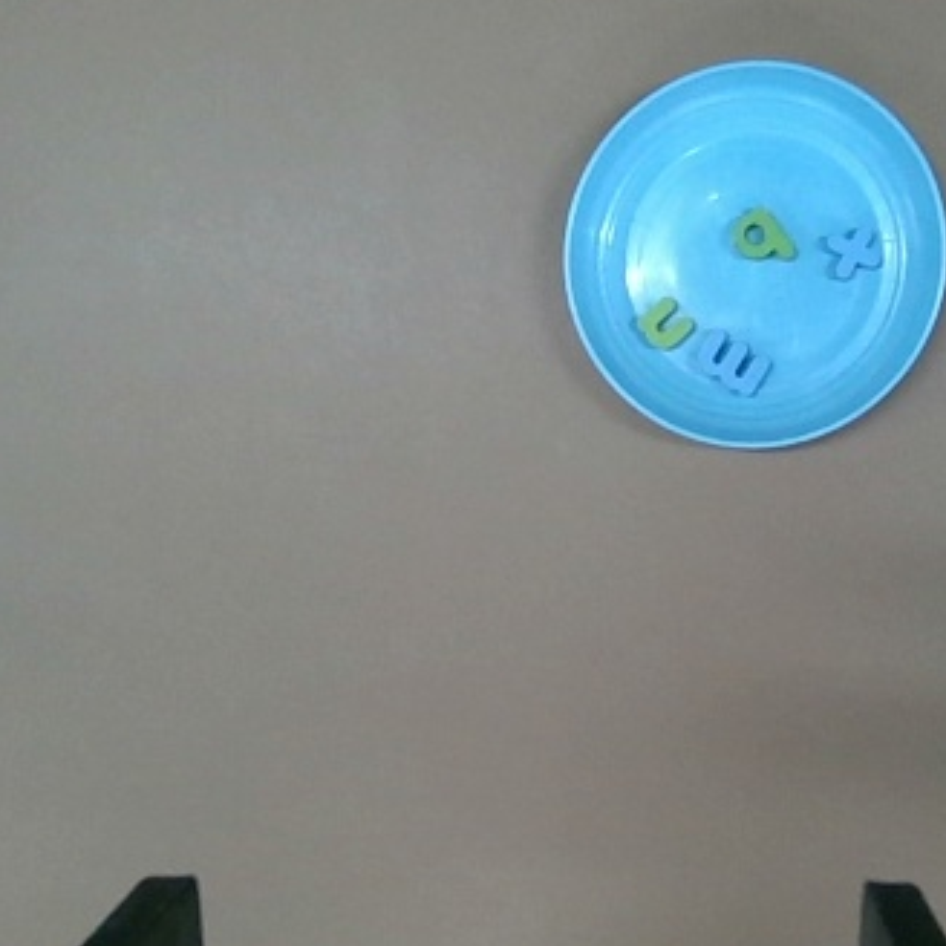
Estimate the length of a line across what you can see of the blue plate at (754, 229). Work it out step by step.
True span: about 20.1 cm
Opposite edges: (757, 62), (757, 448)
Span in the image = 448 - 62 = 386 px
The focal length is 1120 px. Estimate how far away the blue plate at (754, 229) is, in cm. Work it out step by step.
Distance from the camera = focal length * true span / span in the image = 1120 * 20.1 / 386 = 58.3 cm
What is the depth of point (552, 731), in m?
0.648
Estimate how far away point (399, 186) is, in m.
0.618
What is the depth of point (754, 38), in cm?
59.7
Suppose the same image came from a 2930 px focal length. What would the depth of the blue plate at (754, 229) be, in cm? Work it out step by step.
Distance from the camera = focal length * true span / span in the image = 2930 * 20.1 / 386 = 152.6 cm
